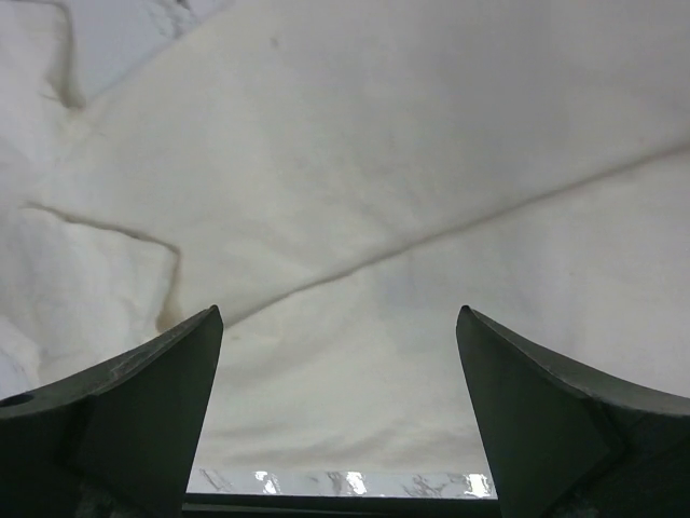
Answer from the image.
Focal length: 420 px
Is the camera closer to the surface at (x=239, y=345) than to the surface at (x=331, y=275)? True or false? false
Which is farther away in this picture, the surface at (x=389, y=97) or the surface at (x=344, y=501)? Tell me briefly. My answer is the surface at (x=344, y=501).
Estimate, in the real 3D scene, the distance from the surface at (x=389, y=97) to the surface at (x=535, y=295). Measure in centimetres. Tell me briefly. Close to 13.7 cm.
Compute the norm of the vector from the surface at (x=344, y=501) to the surface at (x=331, y=275). Measure in centimetres. Tell me briefly. approx 19.8 cm
The surface at (x=239, y=345) from the surface at (x=453, y=223), distance? Measure in centimetres. Tell me briefly. Approximately 19.7 cm.
